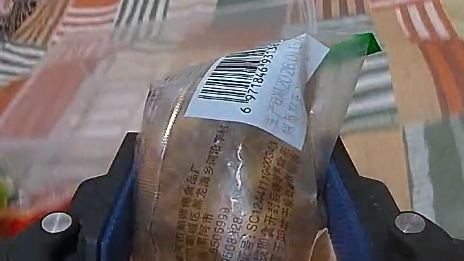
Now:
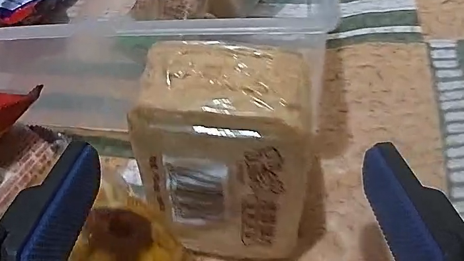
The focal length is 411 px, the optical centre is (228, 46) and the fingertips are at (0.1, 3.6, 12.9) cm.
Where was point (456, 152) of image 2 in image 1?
[419, 203]
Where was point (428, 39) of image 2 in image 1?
[403, 124]
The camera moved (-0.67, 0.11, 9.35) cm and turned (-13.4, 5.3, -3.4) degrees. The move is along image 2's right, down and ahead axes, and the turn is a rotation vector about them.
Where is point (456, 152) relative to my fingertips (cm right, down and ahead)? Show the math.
Same point in image 1: (419, 203)
Lens distortion: significant, but it mostly cancels in the depth
Corrected for the turn = (419, 203) rotated by (13.4, -5.3, 3.4) degrees = (359, 105)
Disparity in x = 359 − 456 = -97 px
Pixels from centre = 359 − 228 = 131 px
Depth = (focal length × move right − pixels from centre × move ahead) ÷ disparity = (411 × (-0.67) − 131 × 9.35) ÷ (-97) = (-275.37 − 1224.85) ÷ (-97) = -1500.22 ÷ (-97) = 15.5 cm
Right of the camera ≈ 9.9 cm
Down from the camera ≈ 4.6 cm
Offset = (right, down, depth) − fingertips = (9.9, 4.6, 15.5) − (0.1, 3.6, 12.9) = (9.8, 1.0, 2.6) cm
Is that point where the fingertips would close? no
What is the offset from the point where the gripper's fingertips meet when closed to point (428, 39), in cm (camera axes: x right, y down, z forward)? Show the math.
Same point in image 1: (403, 124)
Lens distortion: significant, but it mostly cancels in the depth
Corrected for the turn = (403, 124) rotated by (13.4, -5.3, 3.4) degrees = (355, 35)
Disparity in x = 355 − 428 = -73 px
Pixels from centre = 355 − 228 = 127 px
Depth = (focal length × move right − pixels from centre × move ahead) ÷ disparity = (411 × (-0.67) − 127 × 9.35) ÷ (-73) = (-275.37 − 1187.45) ÷ (-73) = -1462.82 ÷ (-73) = 20.0 cm
Right of the camera ≈ 10.6 cm
Down from the camera ≈ -0.4 cm
Offset = (right, down, depth) − fingertips = (10.6, -0.4, 20.0) − (0.1, 3.6, 12.9) = (10.5, -4.0, 7.1) cm
Is that point where the fingertips would close? no
